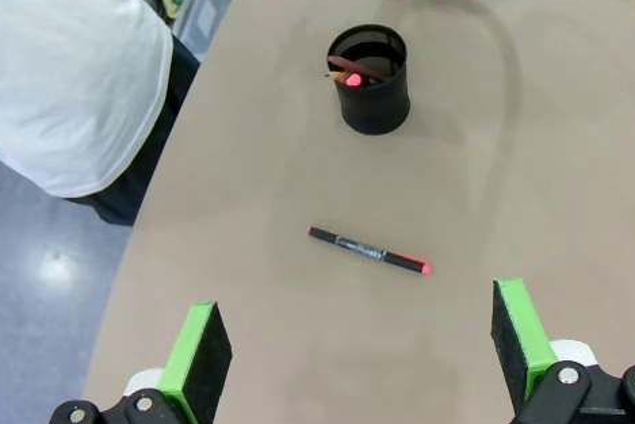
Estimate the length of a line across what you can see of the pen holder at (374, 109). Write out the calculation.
Physical span ≈ 12.4 cm
Edges: (360, 25), (386, 132)
Span in the image = √((386 - 360)² + (132 - 25)²) = 110 px
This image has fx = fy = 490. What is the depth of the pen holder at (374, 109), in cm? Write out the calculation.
Distance from the camera = focal length · physical span / span in the image = 490 · 12.4 / 110 = 55.2 cm
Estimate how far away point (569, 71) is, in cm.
57.3
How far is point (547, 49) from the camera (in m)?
0.590
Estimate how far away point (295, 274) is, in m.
0.515
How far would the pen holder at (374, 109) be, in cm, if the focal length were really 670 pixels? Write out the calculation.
Distance from the camera = focal length · physical span / span in the image = 670 · 12.4 / 110 = 75.5 cm
